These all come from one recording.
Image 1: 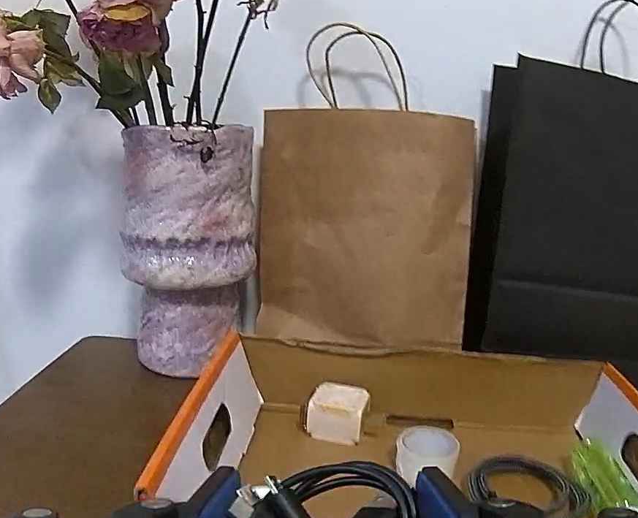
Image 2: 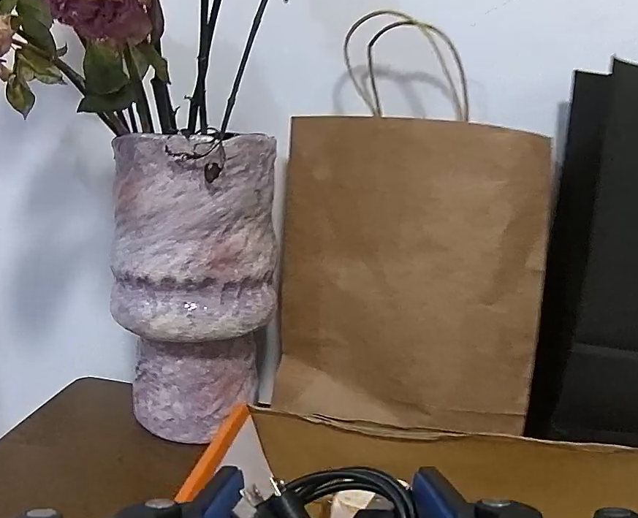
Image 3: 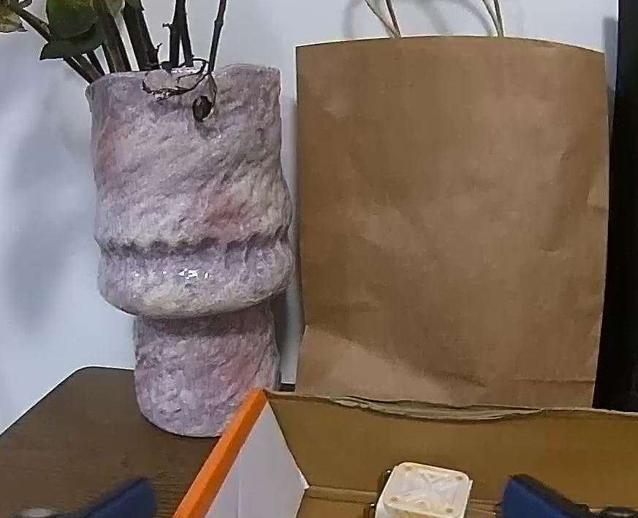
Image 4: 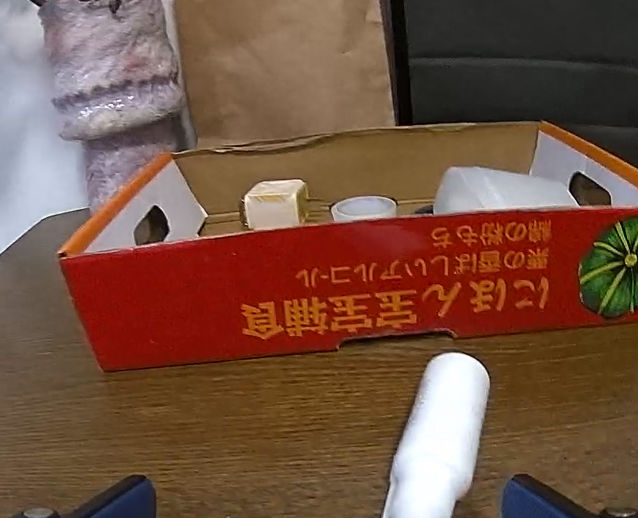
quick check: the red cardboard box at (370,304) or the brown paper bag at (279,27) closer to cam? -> The red cardboard box.
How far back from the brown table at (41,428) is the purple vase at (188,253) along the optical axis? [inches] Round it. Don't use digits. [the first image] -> Three inches.
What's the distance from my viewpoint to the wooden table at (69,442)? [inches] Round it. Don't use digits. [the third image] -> Fourteen inches.
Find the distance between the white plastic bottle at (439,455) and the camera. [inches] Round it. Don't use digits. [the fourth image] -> Seven inches.
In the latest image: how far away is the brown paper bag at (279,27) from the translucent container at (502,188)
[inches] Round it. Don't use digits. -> Twelve inches.
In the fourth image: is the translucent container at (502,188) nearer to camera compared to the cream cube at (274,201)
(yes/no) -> Yes.
